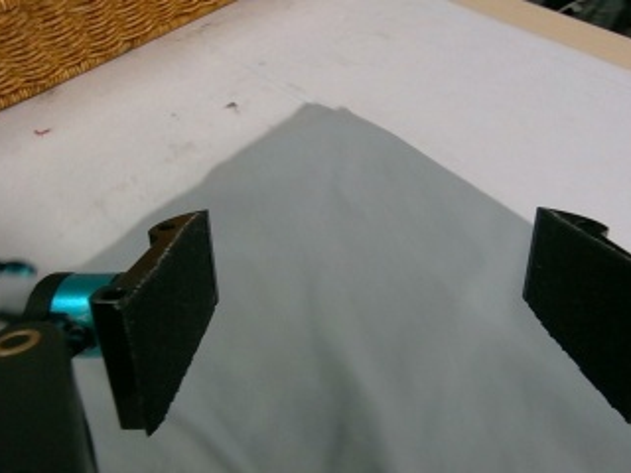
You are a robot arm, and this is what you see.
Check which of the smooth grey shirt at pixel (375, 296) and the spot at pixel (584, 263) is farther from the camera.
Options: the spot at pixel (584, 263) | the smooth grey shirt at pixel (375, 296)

the smooth grey shirt at pixel (375, 296)

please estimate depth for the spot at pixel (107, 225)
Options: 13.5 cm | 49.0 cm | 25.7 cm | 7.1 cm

25.7 cm

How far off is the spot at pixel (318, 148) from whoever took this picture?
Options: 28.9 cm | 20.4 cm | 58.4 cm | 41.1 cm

28.9 cm

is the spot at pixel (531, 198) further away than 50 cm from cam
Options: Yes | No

No

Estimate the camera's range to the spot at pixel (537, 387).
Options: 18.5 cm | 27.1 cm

18.5 cm

